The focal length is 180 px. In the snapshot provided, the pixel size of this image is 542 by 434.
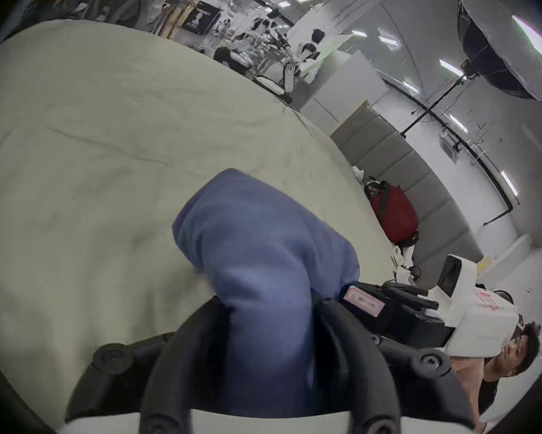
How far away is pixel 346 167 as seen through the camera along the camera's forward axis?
848mm

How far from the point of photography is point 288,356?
69mm

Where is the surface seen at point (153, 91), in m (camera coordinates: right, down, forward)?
(-0.193, -0.203, 0.215)

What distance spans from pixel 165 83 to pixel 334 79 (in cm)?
314.6

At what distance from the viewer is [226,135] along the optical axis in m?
0.28

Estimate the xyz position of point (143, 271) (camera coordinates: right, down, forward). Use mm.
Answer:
(-87, 38, 105)

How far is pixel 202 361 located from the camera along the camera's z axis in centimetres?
5.4

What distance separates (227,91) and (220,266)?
0.50 metres

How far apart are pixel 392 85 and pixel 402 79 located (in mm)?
663

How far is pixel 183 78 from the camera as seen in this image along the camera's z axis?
1.004ft

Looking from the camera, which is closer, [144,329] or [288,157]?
[144,329]

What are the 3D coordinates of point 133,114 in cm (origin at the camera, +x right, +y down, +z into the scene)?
(-17.3, -12.7, 16.6)

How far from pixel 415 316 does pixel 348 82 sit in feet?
11.31

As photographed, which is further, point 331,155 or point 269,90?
point 269,90

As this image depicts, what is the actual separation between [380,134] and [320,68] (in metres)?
2.97

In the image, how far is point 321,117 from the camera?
9.512 ft

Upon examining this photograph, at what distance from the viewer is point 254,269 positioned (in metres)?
0.09

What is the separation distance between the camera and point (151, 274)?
4.24 inches

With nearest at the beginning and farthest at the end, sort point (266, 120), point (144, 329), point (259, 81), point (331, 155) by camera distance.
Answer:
1. point (144, 329)
2. point (266, 120)
3. point (331, 155)
4. point (259, 81)

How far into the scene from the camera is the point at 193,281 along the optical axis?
0.413 ft

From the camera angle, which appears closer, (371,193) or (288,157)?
(288,157)

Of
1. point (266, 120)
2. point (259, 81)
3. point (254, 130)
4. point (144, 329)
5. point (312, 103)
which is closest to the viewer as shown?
point (144, 329)

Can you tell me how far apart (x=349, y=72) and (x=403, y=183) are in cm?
272.3
